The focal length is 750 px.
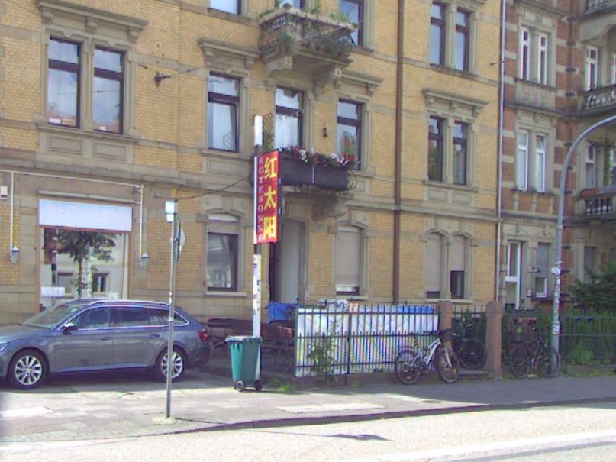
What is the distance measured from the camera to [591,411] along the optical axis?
12168 mm

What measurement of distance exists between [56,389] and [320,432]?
15.5 feet

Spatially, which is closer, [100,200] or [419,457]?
[419,457]

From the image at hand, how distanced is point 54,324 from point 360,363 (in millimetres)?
6131

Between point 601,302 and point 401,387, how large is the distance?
15.1 meters

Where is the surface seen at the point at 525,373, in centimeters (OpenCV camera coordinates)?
(466, 303, 1767)

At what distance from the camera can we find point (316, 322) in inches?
567

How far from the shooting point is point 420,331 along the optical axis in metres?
16.4

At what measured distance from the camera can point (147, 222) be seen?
18680 millimetres

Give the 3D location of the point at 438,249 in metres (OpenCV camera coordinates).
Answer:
(4.14, 0.61, 26.19)

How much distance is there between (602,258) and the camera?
91.1 feet

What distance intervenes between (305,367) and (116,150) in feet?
24.6

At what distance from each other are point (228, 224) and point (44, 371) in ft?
27.7

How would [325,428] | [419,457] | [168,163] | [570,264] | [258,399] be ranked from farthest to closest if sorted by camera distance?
[570,264]
[168,163]
[258,399]
[325,428]
[419,457]

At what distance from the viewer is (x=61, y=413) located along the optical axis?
366 inches

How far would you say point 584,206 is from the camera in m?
30.8

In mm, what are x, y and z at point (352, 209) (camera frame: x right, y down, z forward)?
(1220, -608, 23608)

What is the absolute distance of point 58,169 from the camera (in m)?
17.1

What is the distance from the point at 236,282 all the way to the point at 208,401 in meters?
9.95

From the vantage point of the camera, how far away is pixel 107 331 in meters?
12.9

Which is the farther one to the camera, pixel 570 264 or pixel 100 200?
pixel 570 264

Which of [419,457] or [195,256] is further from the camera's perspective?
[195,256]

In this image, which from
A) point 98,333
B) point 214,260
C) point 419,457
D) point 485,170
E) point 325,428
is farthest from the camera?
point 485,170
